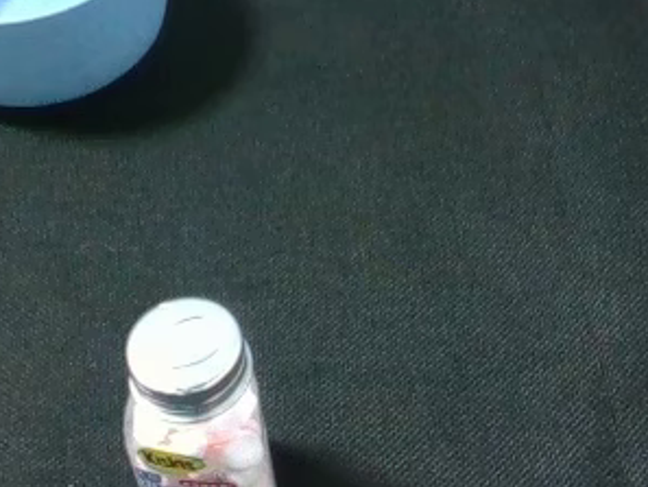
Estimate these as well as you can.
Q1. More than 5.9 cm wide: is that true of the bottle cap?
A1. nope

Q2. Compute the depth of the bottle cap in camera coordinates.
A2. 34.3 cm

